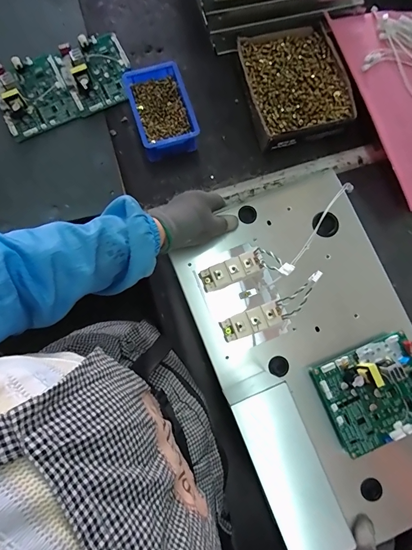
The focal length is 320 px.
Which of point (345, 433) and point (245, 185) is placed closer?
point (345, 433)

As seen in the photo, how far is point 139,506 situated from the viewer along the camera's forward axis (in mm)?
207

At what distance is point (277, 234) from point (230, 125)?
24.3cm

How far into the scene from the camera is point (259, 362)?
476mm

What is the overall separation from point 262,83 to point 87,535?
26.09 inches

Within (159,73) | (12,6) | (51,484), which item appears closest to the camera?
(51,484)

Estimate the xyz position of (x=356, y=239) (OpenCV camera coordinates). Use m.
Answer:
(0.236, -0.056, 0.509)

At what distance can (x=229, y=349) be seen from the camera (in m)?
0.480

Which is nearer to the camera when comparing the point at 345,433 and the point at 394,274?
the point at 345,433

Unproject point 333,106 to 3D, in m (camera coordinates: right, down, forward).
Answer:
(0.228, -0.302, 0.581)

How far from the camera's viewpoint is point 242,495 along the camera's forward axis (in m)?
0.501

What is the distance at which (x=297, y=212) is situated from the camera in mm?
523

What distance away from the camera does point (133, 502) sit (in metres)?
0.206

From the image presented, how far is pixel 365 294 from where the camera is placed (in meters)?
0.501

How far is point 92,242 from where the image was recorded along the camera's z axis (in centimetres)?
36.2

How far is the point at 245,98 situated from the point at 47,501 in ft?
2.114

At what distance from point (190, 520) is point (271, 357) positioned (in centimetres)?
26.4

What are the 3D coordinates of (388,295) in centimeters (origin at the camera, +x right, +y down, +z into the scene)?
(28.2, 3.2, 50.0)

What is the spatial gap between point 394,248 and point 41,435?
0.604 m

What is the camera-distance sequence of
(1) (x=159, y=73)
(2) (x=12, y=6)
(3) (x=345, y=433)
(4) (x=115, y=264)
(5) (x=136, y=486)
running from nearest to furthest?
(5) (x=136, y=486) < (4) (x=115, y=264) < (3) (x=345, y=433) < (1) (x=159, y=73) < (2) (x=12, y=6)

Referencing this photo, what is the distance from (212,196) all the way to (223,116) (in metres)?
0.212

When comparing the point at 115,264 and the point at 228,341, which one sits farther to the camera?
the point at 228,341

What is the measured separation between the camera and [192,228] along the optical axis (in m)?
0.440
